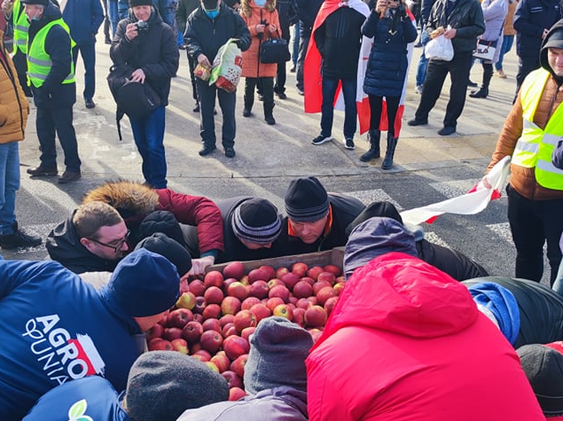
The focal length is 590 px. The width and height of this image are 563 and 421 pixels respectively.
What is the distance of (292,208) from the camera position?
4.12m

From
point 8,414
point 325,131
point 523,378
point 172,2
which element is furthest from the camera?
point 172,2

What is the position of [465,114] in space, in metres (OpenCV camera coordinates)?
(3.19, -1.66, 10.29)

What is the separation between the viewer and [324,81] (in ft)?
27.2

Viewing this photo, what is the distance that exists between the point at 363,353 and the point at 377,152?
6522mm

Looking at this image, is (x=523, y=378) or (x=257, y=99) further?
(x=257, y=99)

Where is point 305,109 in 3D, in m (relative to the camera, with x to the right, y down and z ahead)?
(0.36, -1.53, 8.96)

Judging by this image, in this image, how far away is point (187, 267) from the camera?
11.6 feet

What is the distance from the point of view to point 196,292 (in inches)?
155

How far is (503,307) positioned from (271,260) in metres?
1.82

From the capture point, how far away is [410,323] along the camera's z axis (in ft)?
5.99

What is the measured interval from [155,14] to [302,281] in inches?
165

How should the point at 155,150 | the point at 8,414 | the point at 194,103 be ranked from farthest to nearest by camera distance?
the point at 194,103 → the point at 155,150 → the point at 8,414

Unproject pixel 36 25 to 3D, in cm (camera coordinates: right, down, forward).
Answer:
(-270, -204, 655)

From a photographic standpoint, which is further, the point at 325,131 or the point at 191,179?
the point at 325,131

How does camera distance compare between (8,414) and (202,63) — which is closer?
(8,414)

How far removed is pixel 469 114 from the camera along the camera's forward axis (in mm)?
10295

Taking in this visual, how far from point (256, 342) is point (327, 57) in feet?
20.9

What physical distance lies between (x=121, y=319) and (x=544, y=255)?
4.90 meters

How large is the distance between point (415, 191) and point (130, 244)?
4.13 m

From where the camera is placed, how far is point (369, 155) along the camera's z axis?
8107 millimetres

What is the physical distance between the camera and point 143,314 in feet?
8.97

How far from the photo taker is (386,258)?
2356mm
